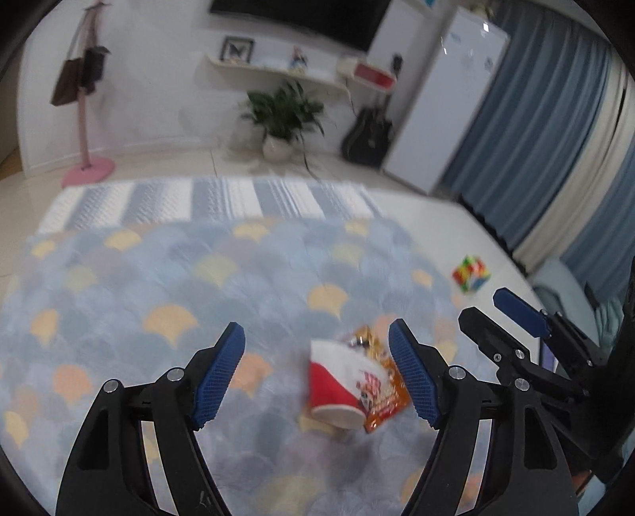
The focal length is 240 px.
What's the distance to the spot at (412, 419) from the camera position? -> 214mm.
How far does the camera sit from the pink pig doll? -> I don't see any pink pig doll in this image.
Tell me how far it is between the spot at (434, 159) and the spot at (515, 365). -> 1915mm.
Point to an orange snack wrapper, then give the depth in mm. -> (387, 391), 216mm
